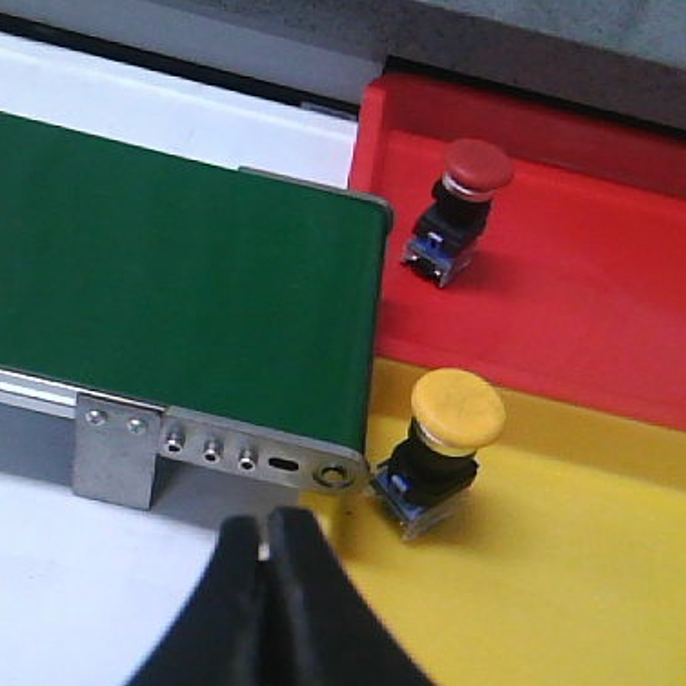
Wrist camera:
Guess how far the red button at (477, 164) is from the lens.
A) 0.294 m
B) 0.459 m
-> B)
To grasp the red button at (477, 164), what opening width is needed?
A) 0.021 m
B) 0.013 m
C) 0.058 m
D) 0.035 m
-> D)
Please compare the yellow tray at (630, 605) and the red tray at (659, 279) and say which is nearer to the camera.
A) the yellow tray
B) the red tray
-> A)
